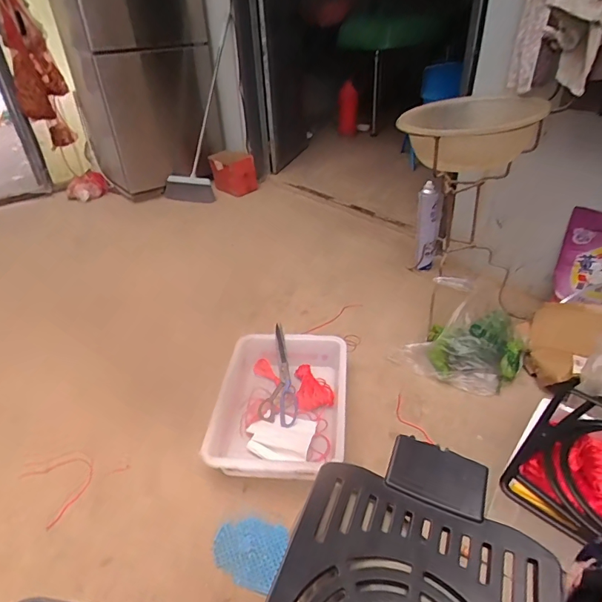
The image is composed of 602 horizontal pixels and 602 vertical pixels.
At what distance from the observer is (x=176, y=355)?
1462mm

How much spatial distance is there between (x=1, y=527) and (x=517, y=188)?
1.505 m

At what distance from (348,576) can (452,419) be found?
2.565 ft

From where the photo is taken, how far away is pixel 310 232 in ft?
6.724

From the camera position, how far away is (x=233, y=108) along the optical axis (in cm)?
249.1

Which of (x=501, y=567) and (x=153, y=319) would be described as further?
(x=153, y=319)

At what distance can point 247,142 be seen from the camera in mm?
2515

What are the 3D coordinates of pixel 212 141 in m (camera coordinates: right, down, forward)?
(-0.551, -0.994, 2.661)

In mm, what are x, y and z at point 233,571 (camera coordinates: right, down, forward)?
(-125, 505, 799)

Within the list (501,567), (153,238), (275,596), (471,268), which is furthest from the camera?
(153,238)

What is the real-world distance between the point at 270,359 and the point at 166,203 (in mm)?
1577

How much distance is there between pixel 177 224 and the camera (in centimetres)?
224.1

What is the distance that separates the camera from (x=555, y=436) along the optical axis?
2.712ft

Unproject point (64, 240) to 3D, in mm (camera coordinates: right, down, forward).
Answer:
(-1149, -294, 2081)

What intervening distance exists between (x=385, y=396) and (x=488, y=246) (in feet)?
2.072

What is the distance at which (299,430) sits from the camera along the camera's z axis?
3.465 ft

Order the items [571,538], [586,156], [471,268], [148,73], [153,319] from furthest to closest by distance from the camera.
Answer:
1. [148,73]
2. [153,319]
3. [471,268]
4. [586,156]
5. [571,538]

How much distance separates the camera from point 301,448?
3.305 feet

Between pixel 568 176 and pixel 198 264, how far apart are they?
146.4cm

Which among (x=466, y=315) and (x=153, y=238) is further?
(x=153, y=238)

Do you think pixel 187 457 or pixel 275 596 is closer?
pixel 275 596

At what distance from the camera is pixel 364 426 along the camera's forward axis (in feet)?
3.336

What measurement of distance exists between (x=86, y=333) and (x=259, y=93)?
1.685m
